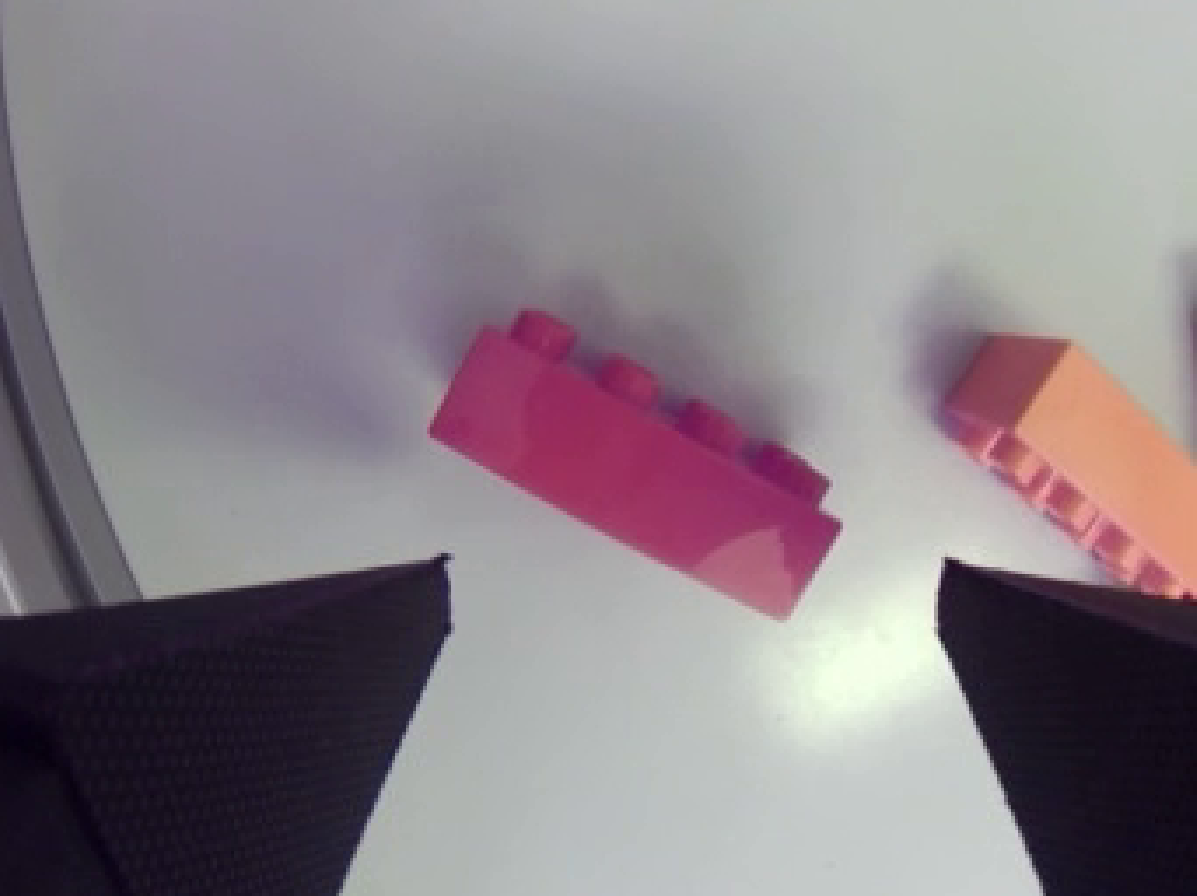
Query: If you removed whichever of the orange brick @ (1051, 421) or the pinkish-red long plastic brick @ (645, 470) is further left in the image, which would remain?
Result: The orange brick
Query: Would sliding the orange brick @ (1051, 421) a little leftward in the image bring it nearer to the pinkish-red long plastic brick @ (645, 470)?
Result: Yes
